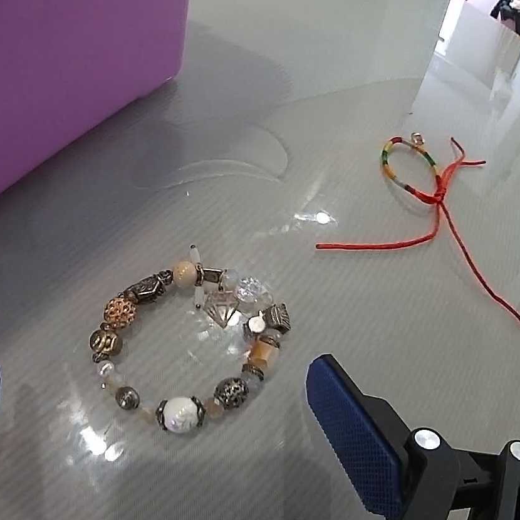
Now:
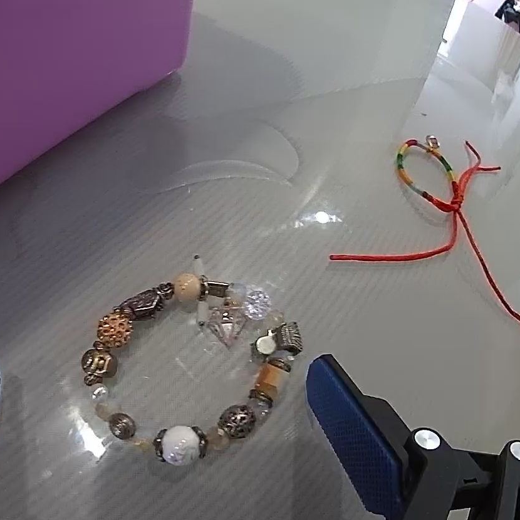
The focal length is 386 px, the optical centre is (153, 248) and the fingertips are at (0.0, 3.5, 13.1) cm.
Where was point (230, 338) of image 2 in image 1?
[225, 319]
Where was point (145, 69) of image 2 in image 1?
[143, 77]
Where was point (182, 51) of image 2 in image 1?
[178, 59]
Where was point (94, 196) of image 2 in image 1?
[99, 195]
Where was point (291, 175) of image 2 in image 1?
[280, 172]
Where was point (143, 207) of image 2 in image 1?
[144, 203]
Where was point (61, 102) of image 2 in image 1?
[67, 108]
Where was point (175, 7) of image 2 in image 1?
[170, 19]
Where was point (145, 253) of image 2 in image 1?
[146, 244]
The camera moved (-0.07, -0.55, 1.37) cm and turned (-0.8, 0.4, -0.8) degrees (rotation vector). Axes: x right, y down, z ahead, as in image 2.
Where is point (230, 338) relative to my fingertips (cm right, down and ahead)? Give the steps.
Same point in image 1: (225, 319)
Lens distortion: small
Without the rotation = (225, 319) rotated by (0.8, -0.4, 0.8) degrees = (221, 314)
Disparity in y = 314 - 338 = -24 px
Pixels from centre = 314 - 248 = 66 px
Depth = (focal length * move down - pixels from centre * move ahead) / disparity = (386 * (-0.55) - 66 * 1.37) / (-24) = (-212.3 - 90.42) / (-24) = -302.72 / (-24) = 12.6 cm
Right of the camera = (x - centre x) * depth / focal length = (230 - 153) * 12.6 / 386 = 2.5 cm
Down from the camera = (y - centre y) * depth / focal length = (338 - 248) * 12.6 / 386 = 2.9 cm
Offset = (right, down, depth) - fingertips = (2.5, 2.9, 12.6) - (0.0, 3.5, 13.1) = (2.5, -0.6, -0.5) cm
Between the fingers? maybe
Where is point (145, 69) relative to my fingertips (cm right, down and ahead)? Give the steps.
Same point in image 1: (143, 77)
Lens distortion: too large to triangulate
Estimated depth ~ 17.5 cm
Right of the camera ~ -0.4 cm
Down from the camera ~ -8.8 cm
Offset = (right, down, depth) - fingertips = (-0.4, -8.8, 17.5) - (0.0, 3.5, 13.1) = (-0.4, -12.3, 4.4) cm
Between the fingers? no
